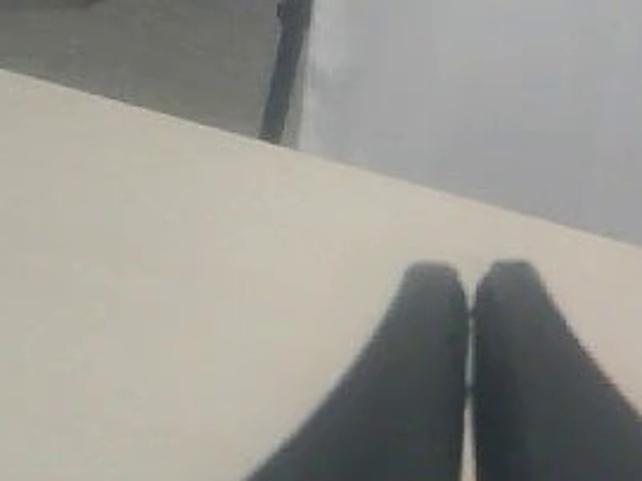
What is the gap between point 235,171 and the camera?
2.104 feet

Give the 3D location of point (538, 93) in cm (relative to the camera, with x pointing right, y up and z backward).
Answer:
(15.4, 10.3, -81.6)

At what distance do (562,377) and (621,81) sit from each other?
730 mm

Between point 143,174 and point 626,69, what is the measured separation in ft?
1.162

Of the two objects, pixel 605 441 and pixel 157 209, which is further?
pixel 157 209

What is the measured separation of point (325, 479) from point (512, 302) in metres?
0.034

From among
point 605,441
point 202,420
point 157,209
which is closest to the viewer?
point 605,441

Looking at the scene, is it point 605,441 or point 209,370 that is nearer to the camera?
point 605,441

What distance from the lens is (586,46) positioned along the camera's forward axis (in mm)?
790

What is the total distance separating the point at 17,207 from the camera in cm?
57.5

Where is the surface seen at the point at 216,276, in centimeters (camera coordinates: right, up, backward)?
(-4.7, -1.5, -55.6)

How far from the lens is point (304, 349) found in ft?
1.707

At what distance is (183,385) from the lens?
1.606 ft

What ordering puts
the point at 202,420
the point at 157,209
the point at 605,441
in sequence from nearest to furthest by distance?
the point at 605,441
the point at 202,420
the point at 157,209

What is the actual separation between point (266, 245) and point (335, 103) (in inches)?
11.86

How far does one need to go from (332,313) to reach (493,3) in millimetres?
336

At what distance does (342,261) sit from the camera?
0.583m

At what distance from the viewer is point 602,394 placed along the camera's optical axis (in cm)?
8.9

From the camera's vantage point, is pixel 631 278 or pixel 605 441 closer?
pixel 605 441

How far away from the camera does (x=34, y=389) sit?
0.473 m

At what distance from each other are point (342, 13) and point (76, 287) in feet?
1.209

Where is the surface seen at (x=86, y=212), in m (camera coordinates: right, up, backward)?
(-0.110, 0.015, -0.582)

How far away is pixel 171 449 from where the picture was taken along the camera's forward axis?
1.501ft
